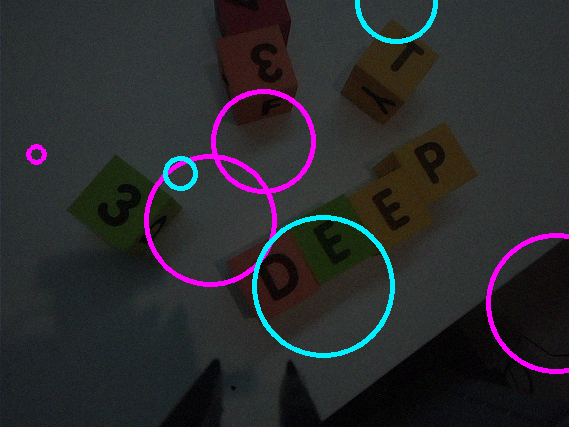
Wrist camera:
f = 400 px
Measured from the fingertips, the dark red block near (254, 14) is 29 centimeters away.
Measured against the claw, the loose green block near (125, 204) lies left.
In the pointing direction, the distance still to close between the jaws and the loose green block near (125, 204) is 18 centimeters.
